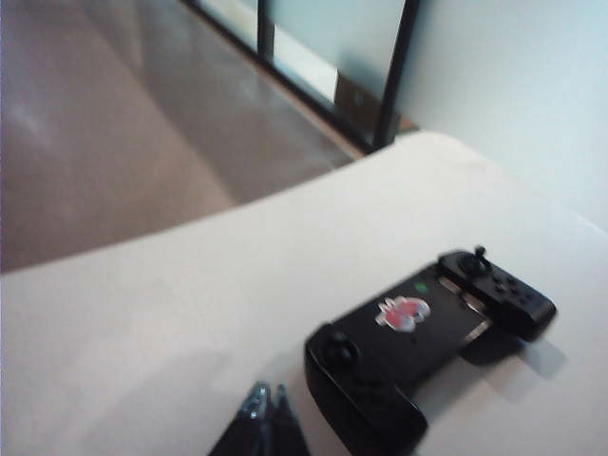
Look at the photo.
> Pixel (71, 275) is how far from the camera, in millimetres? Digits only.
388
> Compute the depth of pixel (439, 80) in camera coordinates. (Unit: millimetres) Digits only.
1484
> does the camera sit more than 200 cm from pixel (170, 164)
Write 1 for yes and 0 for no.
0
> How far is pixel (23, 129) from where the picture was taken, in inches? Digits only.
69.2
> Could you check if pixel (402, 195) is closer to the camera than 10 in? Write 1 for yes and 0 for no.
0
